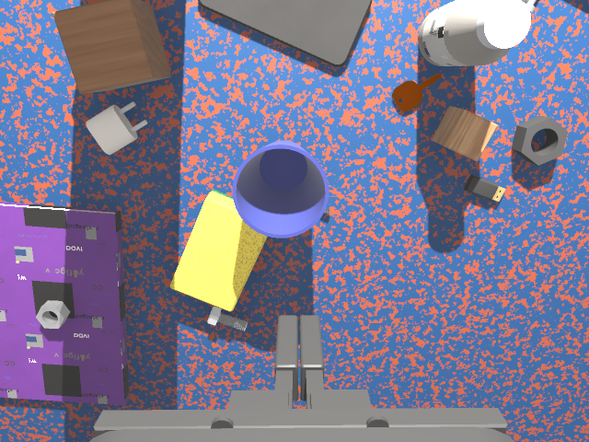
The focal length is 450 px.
[INFO] farther from lens, the spot at pixel (567, 251) or the spot at pixel (213, 53): spot at pixel (567, 251)
[INFO] shallower of the cup at (281, 190) and the bottle at (473, 31): bottle
[INFO] nearer item, the block at (464, 133) vs the bolt at (225, 319): block
[INFO] the spot at pixel (453, 258) depth (from camera) (m): 0.474
[INFO] the spot at pixel (561, 277) rearward offset from the charger at (113, 128) (m): 0.067
[INFO] the key at (411, 93) distance to camera (m): 0.417
[INFO] depth to the spot at pixel (509, 333) (m): 0.503
